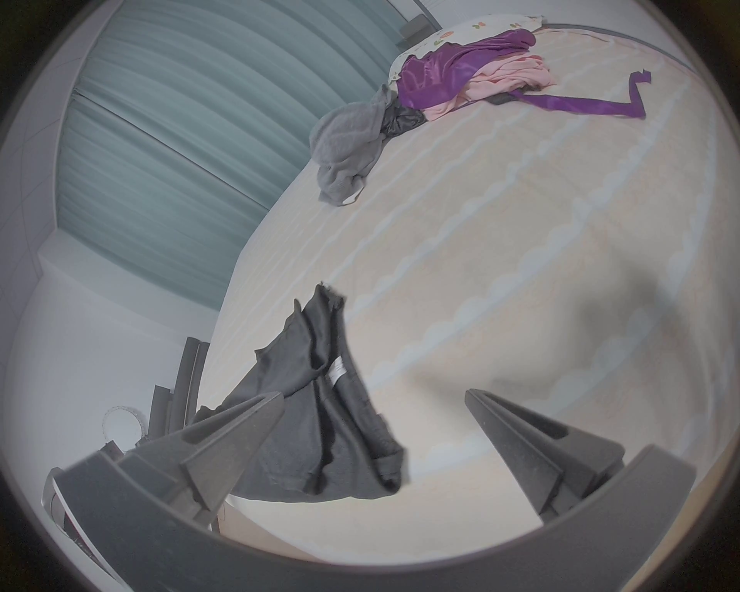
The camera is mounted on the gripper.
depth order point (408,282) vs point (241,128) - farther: Point (241,128)
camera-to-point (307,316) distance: 248 mm
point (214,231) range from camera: 1439 mm
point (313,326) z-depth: 233 mm
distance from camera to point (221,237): 1502 mm
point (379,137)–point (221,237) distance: 1792 mm
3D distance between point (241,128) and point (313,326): 1551 mm
